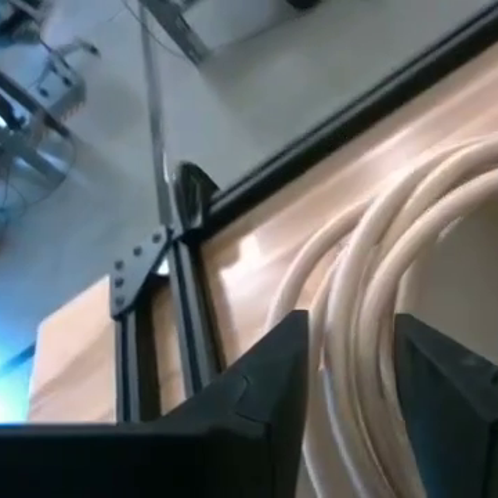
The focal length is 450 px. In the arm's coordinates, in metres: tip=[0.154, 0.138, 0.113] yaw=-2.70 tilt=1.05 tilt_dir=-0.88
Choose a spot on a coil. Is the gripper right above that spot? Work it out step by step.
Coil: at (347, 318)
Spot straight below the gripper: (356, 338)
Offset right in the image: about -0.001 m
Offset up in the image: about 0.005 m
Image right, in the arm's axes = (cos(yaw), sin(yaw)) = (cos(-2.70), sin(-2.70)) = (-0.904, -0.427)
Image up, in the arm's axes = (-sin(yaw), cos(yaw)) = (0.427, -0.904)
Move = offset right * image right + offset up * image up = -0.001 * (-0.904, -0.427) + 0.005 * (0.427, -0.904) = (0.003, -0.004) m
Target = tip + move = (0.154, 0.138) + (0.003, -0.004) = (0.157, 0.134) m
Length of the move = sqrt(0.003^2 + (-0.004)^2) = 0.005 m
Lined up (within 0.02 m)? 0.005 < 0.02, so yes
